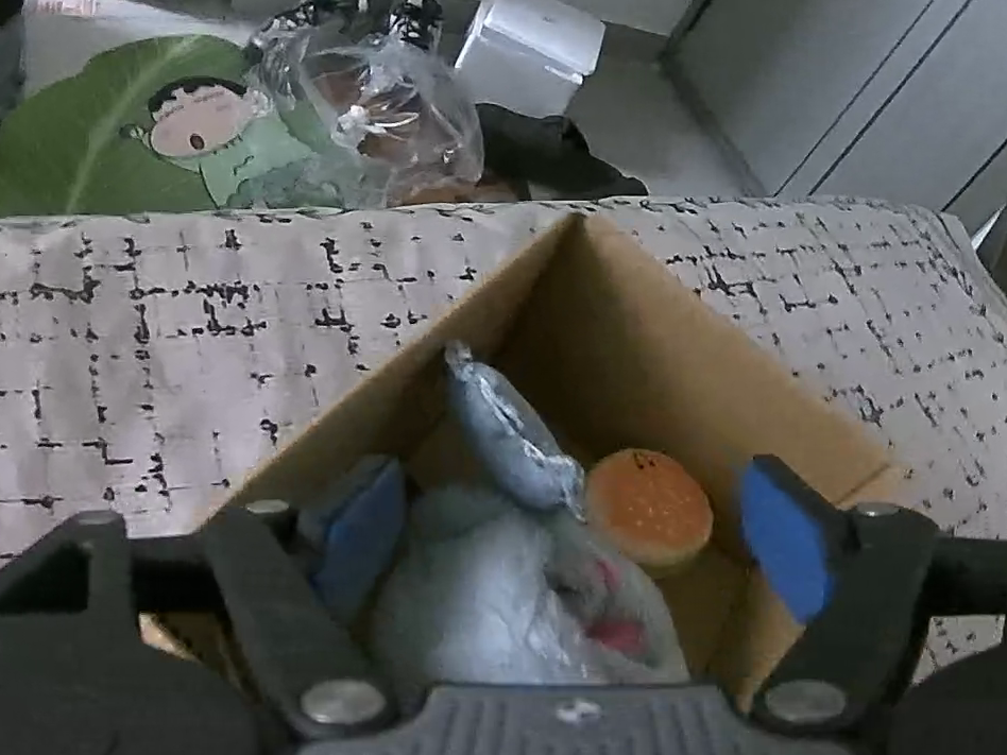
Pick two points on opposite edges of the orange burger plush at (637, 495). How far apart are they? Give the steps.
True span ~ 5.1 cm
Endpoints: (601, 460), (698, 556)
Span in the image = sqrt((698 - 601)**2 + (556 - 460)**2) = 136 px
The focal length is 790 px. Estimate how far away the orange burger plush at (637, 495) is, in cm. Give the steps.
Depth = focal length * true span / span in the image = 790 * 5.1 / 136 = 29.6 cm
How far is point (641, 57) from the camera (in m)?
1.629
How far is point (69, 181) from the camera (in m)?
0.802
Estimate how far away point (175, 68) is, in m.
0.995
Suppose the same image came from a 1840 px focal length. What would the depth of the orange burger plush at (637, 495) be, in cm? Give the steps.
Depth = focal length * true span / span in the image = 1840 * 5.1 / 136 = 69.0 cm
